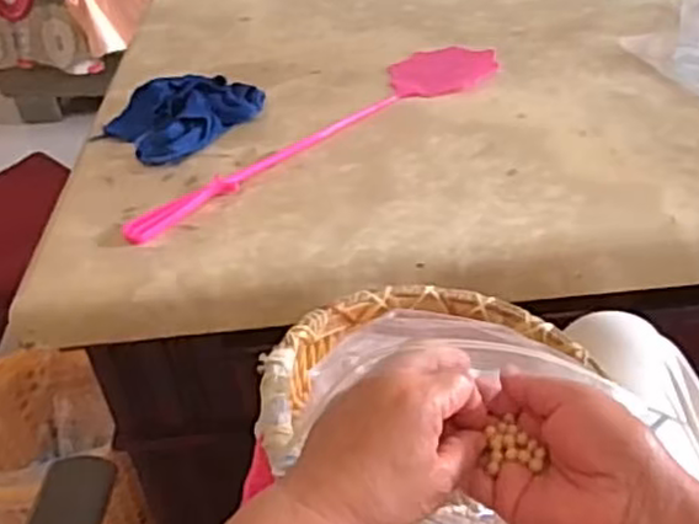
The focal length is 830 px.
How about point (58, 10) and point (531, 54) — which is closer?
point (531, 54)

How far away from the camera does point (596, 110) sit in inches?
34.84

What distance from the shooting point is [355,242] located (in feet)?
2.41

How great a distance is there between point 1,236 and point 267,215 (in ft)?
2.02

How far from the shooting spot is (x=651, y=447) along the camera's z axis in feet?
1.29

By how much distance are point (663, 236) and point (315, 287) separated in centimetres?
30.4

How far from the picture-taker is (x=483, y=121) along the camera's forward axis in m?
0.89

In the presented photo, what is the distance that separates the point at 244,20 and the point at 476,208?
601 mm

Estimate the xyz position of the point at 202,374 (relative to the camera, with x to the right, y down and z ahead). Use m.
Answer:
(-0.147, 0.112, 0.823)

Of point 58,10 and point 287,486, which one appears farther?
point 58,10

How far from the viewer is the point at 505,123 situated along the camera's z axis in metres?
0.89

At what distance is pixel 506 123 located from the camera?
0.89 metres

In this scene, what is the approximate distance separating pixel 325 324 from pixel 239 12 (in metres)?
0.78

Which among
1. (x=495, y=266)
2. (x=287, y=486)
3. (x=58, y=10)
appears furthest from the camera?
(x=58, y=10)

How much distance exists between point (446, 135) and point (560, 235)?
0.673ft

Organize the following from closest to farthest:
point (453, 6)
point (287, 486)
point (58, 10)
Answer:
point (287, 486) → point (453, 6) → point (58, 10)

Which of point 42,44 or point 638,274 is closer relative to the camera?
point 638,274

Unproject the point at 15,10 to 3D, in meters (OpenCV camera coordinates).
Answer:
(-0.769, -0.579, 1.891)

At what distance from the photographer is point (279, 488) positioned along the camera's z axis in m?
0.39

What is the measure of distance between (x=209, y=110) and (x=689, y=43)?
0.57 meters

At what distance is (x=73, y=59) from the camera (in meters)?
1.93

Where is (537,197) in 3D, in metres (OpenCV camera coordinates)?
(0.175, -0.060, 0.775)

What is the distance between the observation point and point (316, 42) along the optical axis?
1.11 meters
